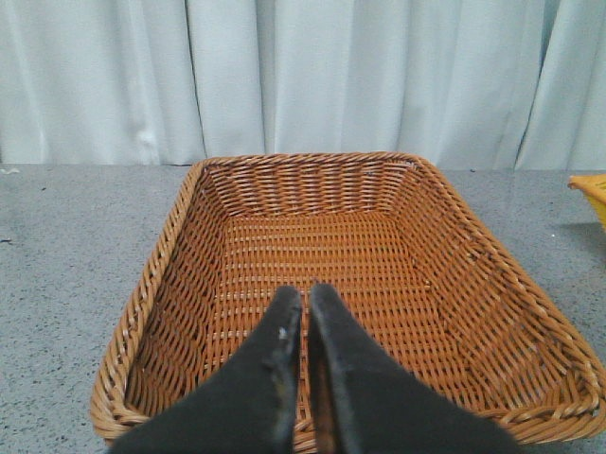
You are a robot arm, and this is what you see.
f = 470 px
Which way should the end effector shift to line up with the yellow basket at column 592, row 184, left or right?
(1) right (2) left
1
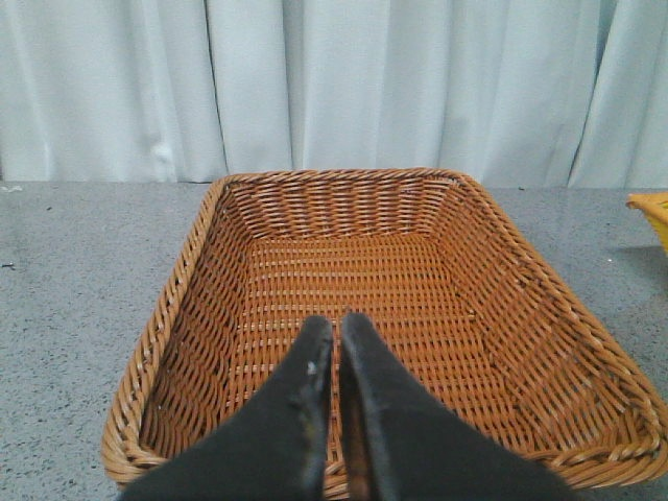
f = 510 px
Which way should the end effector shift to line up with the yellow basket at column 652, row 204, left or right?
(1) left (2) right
2
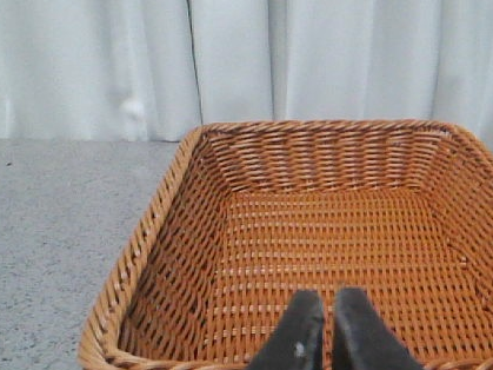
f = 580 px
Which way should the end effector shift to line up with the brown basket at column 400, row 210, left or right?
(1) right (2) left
1
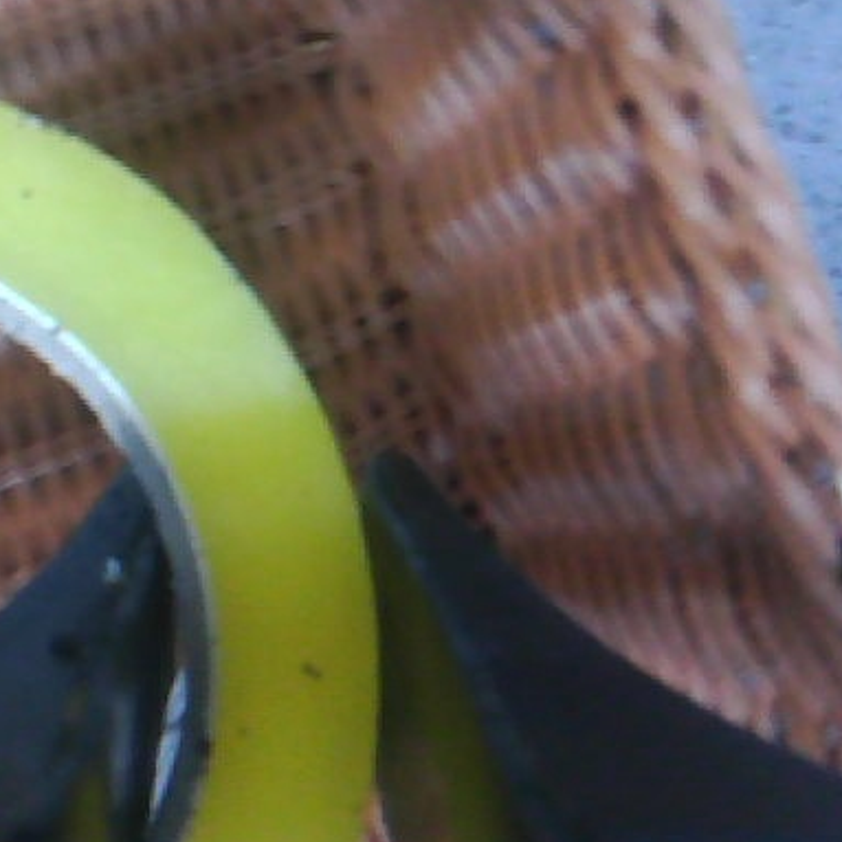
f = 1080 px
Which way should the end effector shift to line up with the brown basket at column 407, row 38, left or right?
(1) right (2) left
1
